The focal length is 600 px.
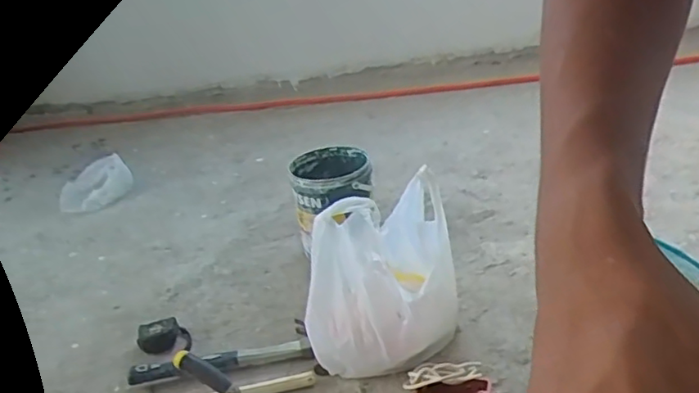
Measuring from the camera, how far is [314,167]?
1.260 m

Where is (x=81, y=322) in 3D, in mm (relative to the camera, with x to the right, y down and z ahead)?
(-517, 244, 1157)

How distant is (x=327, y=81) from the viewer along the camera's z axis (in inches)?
88.50

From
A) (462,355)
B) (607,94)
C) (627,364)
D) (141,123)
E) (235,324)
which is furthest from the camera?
(141,123)

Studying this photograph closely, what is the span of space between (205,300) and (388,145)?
76.9 cm

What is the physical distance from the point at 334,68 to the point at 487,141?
2.586ft

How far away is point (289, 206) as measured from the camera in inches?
58.54

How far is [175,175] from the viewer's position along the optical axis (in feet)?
5.644

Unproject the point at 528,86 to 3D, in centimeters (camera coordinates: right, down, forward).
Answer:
(63.8, -39.3, 213.9)

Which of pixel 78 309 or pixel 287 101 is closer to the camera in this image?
pixel 78 309

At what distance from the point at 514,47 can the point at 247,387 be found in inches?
75.57

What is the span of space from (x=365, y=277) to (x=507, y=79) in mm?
1599

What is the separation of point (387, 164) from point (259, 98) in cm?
77.6

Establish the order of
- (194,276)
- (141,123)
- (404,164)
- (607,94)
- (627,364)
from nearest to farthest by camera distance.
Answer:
(627,364), (607,94), (194,276), (404,164), (141,123)

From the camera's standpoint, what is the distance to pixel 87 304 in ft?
3.976

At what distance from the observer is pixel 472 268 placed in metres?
1.181

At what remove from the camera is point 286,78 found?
2.280 metres

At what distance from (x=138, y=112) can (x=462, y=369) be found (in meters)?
1.699

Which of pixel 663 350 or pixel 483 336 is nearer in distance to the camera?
pixel 663 350

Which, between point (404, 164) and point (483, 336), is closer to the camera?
point (483, 336)

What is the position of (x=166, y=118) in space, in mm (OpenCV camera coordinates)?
(-647, -277, 2122)

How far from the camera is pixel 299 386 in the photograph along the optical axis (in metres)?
0.936

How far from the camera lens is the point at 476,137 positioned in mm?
1748
